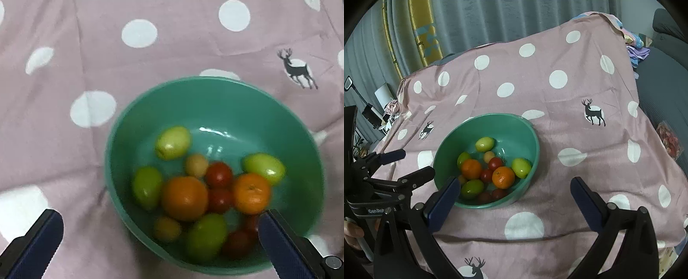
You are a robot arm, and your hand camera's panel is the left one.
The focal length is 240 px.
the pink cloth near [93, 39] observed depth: 41.7 cm
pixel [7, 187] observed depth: 24.1 cm
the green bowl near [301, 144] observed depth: 23.5 cm
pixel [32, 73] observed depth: 37.0 cm
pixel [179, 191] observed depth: 21.9 cm
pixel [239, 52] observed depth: 44.9 cm
